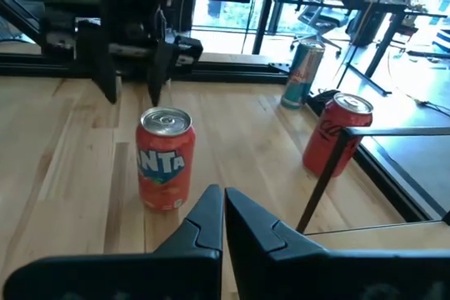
Cropping steadily from the right border, which object starts losing pixels first: the red can at (x=166, y=136) or the slim blue-and-silver can at (x=310, y=50)? -> The slim blue-and-silver can
From the camera's view, to catch the red can at (x=166, y=136) before it topples sideways into the slim blue-and-silver can at (x=310, y=50), put the support on its right or left side? -> Right
Which would a tape measure from the camera show a bigger reading for, the red can at (x=166, y=136) or the slim blue-and-silver can at (x=310, y=50)? -> The slim blue-and-silver can
